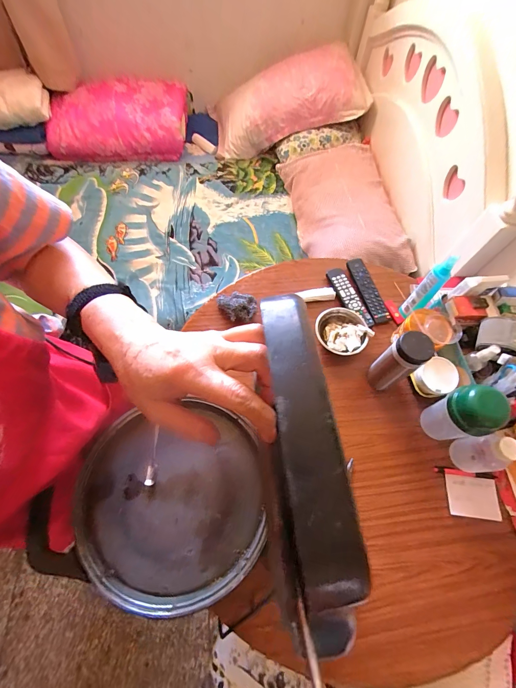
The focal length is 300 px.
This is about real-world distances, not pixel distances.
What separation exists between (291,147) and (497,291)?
3.053 feet

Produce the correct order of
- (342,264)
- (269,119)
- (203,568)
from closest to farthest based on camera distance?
(203,568)
(342,264)
(269,119)

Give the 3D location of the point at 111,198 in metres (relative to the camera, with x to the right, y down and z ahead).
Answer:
(-0.588, -0.586, 1.224)

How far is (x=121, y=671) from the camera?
97.8 centimetres

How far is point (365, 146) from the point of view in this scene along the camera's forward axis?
1.13 m

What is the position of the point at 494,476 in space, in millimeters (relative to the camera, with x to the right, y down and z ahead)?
(483, 269, 622)

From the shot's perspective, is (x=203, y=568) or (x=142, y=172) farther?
(x=142, y=172)

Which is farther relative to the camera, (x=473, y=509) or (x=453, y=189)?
(x=453, y=189)

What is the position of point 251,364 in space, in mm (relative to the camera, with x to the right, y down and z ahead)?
(-5, 15, 223)

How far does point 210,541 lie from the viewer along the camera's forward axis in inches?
20.42

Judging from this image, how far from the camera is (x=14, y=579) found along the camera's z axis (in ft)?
3.48

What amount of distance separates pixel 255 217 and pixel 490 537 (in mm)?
1162

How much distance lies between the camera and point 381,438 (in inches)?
25.56

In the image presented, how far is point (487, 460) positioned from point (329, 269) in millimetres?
535

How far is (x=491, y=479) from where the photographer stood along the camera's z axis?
24.40 inches

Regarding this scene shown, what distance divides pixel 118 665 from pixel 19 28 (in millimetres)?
2147

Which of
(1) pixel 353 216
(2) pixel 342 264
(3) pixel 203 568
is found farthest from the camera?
(1) pixel 353 216

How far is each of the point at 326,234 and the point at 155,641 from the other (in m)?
1.48

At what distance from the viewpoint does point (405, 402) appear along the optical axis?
69.1 centimetres

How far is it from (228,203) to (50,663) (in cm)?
173.6

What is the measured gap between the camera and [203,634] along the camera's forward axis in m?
1.04

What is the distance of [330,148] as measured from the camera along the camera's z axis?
115.2 cm

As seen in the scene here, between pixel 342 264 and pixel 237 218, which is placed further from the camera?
pixel 237 218
